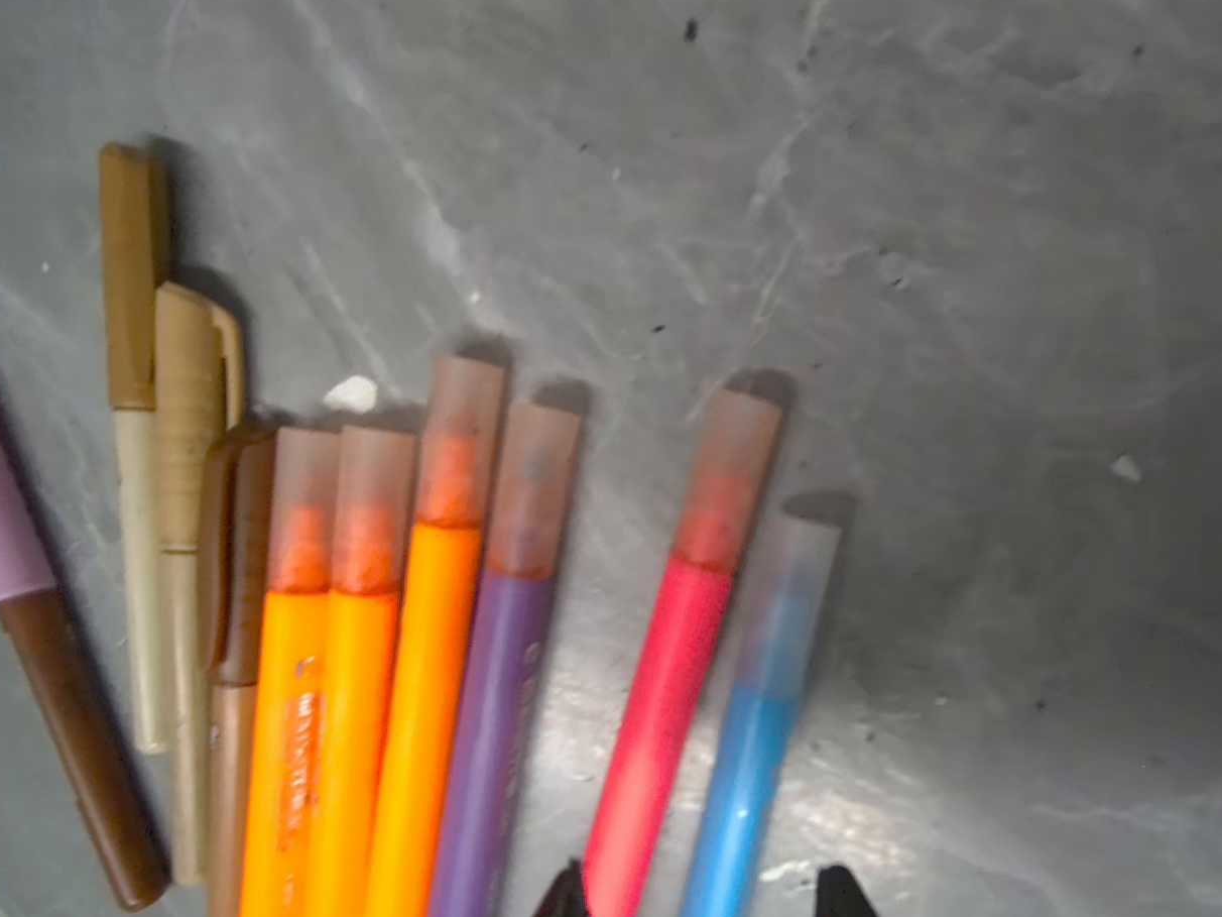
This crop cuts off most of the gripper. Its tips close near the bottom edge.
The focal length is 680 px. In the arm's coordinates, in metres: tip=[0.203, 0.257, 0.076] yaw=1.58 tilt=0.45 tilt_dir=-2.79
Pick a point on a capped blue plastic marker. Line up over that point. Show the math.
Capped blue plastic marker: at (717, 830)
Spot straight below the gripper: (729, 750)
Error right in the picture ~ -0.002 m
Error up in the picture ~ -0.017 m
Picture right, in the arm's axes = (cos(yaw), sin(yaw)) = (cos(1.58), sin(1.58)) = (-0.009, 1.000)
Picture up, in the arm's axes = (-sin(yaw), cos(yaw)) = (-1.000, -0.009)
Move = error right * picture right + error up * picture up = -0.002 * (-0.009, 1.000) + (-0.017) * (-1.000, -0.009) = (0.017, -0.002) m
Goal = tip + move = (0.203, 0.257) + (0.017, -0.002) = (0.220, 0.255) m
Length of the move = sqrt(0.017**2 + (-0.002)**2) = 0.017 m
Lined up before moving (within 0.02 m)? 0.017 < 0.02, so yes
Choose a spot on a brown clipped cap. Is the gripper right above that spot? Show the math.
Brown clipped cap: at (236, 548)
Spot straight below the gripper: (729, 750)
Error right in the picture ~ -0.113 m
Error up in the picture ~ 0.040 m
Picture right, in the arm's axes = (cos(yaw), sin(yaw)) = (cos(1.58), sin(1.58)) = (-0.009, 1.000)
Picture up, in the arm's axes = (-sin(yaw), cos(yaw)) = (-1.000, -0.009)
Move = error right * picture right + error up * picture up = -0.113 * (-0.009, 1.000) + 0.040 * (-1.000, -0.009) = (-0.039, -0.113) m
Goal = tip + move = (0.203, 0.257) + (-0.039, -0.113) = (0.164, 0.144) m
Length of the move = sqrt((-0.039)**2 + (-0.113)**2) = 0.120 m
Lined up (within 0.02 m)? 0.120 >= 0.02, so no
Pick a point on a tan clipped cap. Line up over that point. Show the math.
Tan clipped cap: at (188, 422)
Spot straight below the gripper: (729, 750)
Error right in the picture ~ -0.125 m
Error up in the picture ~ 0.067 m
Picture right, in the arm's axes = (cos(yaw), sin(yaw)) = (cos(1.58), sin(1.58)) = (-0.009, 1.000)
Picture up, in the arm's axes = (-sin(yaw), cos(yaw)) = (-1.000, -0.009)
Move = error right * picture right + error up * picture up = -0.125 * (-0.009, 1.000) + 0.067 * (-1.000, -0.009) = (-0.066, -0.126) m
Goal = tip + move = (0.203, 0.257) + (-0.066, -0.126) = (0.137, 0.131) m
Length of the move = sqrt((-0.066)**2 + (-0.126)**2) = 0.142 m
Lined up before moving (within 0.02 m)? 0.142 >= 0.02, so no
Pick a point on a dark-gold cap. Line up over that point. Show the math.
Dark-gold cap: at (130, 275)
Spot straight below the gripper: (729, 750)
Error right in the picture ~ -0.135 m
Error up in the picture ~ 0.098 m
Picture right, in the arm's axes = (cos(yaw), sin(yaw)) = (cos(1.58), sin(1.58)) = (-0.009, 1.000)
Picture up, in the arm's axes = (-sin(yaw), cos(yaw)) = (-1.000, -0.009)
Move = error right * picture right + error up * picture up = -0.135 * (-0.009, 1.000) + 0.098 * (-1.000, -0.009) = (-0.097, -0.136) m
Goal = tip + move = (0.203, 0.257) + (-0.097, -0.136) = (0.106, 0.121) m
Length of the move = sqrt((-0.097)**2 + (-0.136)**2) = 0.167 m
Lined up before moving (within 0.02 m)? 0.167 >= 0.02, so no
